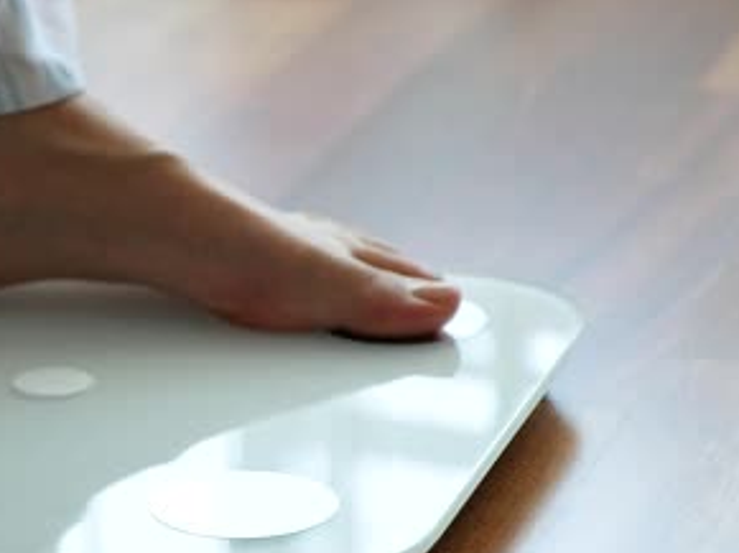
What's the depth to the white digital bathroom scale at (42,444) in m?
1.20
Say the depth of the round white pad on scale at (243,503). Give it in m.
1.15
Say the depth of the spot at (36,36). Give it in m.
1.30
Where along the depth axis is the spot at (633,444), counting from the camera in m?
1.22
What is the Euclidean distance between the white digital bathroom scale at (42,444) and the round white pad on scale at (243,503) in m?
0.08
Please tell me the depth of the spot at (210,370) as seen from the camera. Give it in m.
1.25
